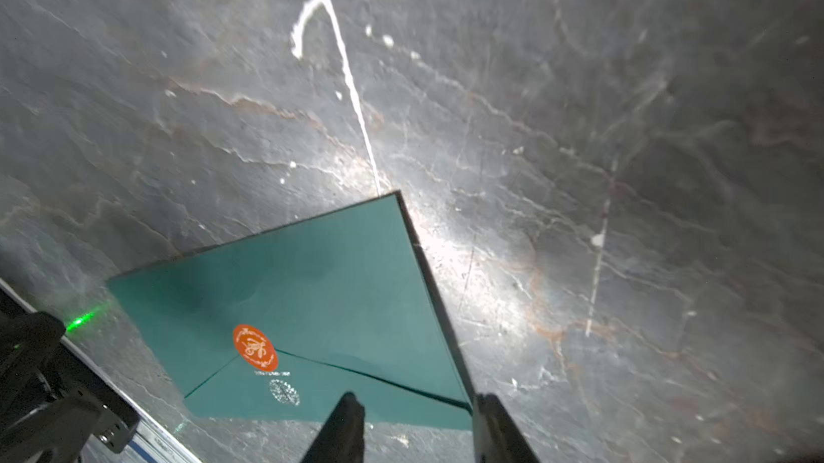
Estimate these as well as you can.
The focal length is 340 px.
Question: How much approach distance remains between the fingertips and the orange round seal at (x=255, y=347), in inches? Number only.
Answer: 3

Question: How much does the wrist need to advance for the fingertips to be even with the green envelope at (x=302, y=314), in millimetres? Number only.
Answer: 64

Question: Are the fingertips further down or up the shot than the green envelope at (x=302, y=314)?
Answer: down

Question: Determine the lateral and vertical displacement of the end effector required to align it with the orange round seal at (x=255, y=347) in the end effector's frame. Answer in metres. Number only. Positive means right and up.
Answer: (-0.09, -0.06)

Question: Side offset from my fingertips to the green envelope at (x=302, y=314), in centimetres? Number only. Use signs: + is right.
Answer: -6

